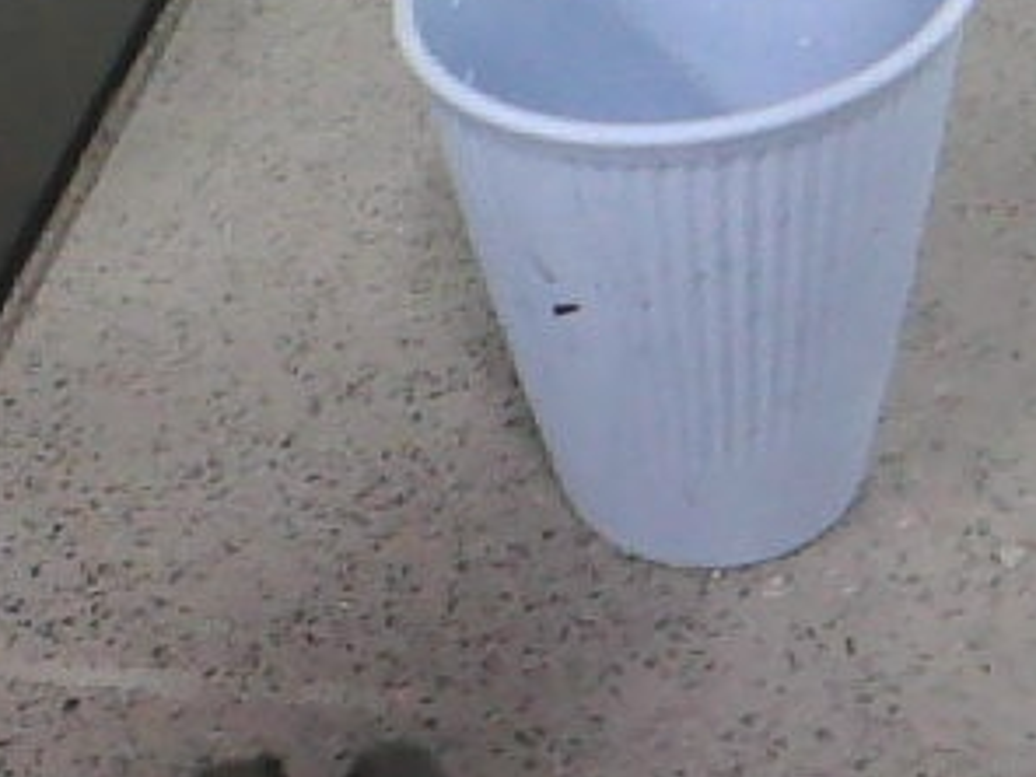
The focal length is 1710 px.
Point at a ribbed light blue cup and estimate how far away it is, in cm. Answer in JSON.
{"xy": [680, 33], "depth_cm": 29.9}
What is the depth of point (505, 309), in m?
0.278
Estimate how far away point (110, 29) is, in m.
0.466
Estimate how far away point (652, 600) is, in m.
0.305
